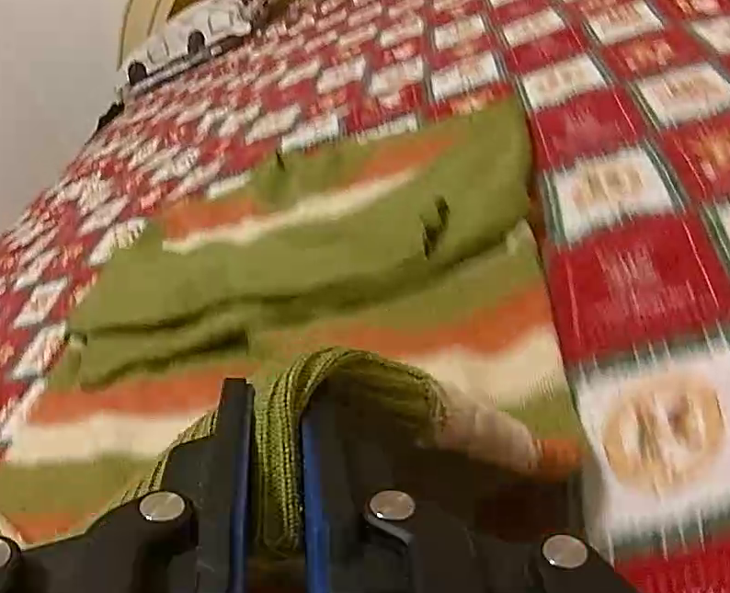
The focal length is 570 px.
Q: Depth check: is the surface at x=29, y=62 in front of the surface at x=259, y=186 from the camera's point of view?
[A] Yes
[B] No
A: B
Q: Figure out whether the surface at x=515, y=205 or the surface at x=78, y=388 is nearer the camera.
[A] the surface at x=515, y=205
[B] the surface at x=78, y=388
A: A
Q: What is the depth value of the surface at x=132, y=146?
[A] 249.8 centimetres
[B] 169.7 centimetres
[C] 367.5 centimetres
[D] 115.4 centimetres
A: D
Q: What's the camera depth reading for the surface at x=684, y=264?
[A] 25.9 centimetres
[B] 53.9 centimetres
A: A
Q: Find the depth of the surface at x=245, y=15.
[A] 81.0 centimetres
[B] 149.8 centimetres
[C] 43.8 centimetres
[D] 23.7 centimetres
A: B
Q: Can you estimate how far the surface at x=132, y=146 is from the surface at x=78, y=388?
[A] 321.4 centimetres
[B] 89.3 centimetres
[C] 136.9 centimetres
[D] 209.8 centimetres
A: B
